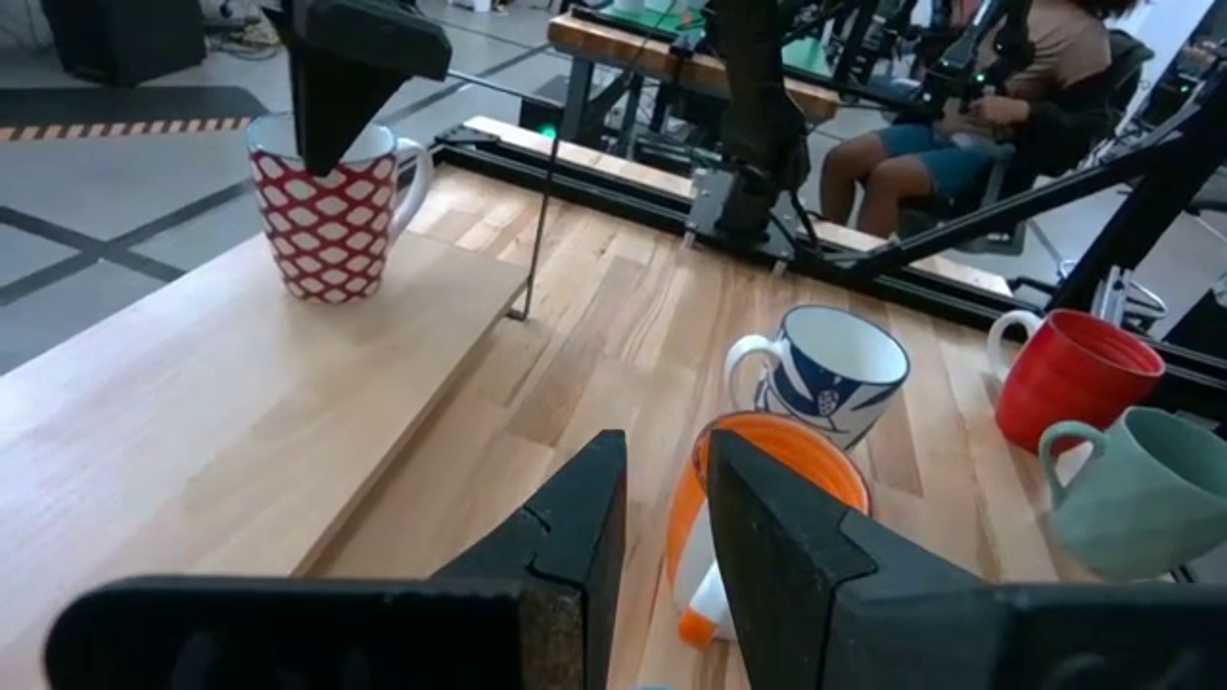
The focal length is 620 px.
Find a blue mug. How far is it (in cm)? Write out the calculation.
Position in the image: (833, 376)
Edge pixels: (739, 340), (889, 397)
Apparent size = √((889 − 739)² + (397 − 340)²) = 160 px
Real size ≈ 9.7 cm
Depth = focal length × real size ÷ apparent size = 620 × 9.7 ÷ 160 = 37.6 cm
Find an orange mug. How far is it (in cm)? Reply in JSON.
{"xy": [787, 439], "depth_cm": 32.8}
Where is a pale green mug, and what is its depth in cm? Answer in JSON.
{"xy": [1139, 508], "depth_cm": 39.7}
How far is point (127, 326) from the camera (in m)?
0.361
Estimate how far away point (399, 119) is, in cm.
304.2
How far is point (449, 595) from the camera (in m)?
0.036
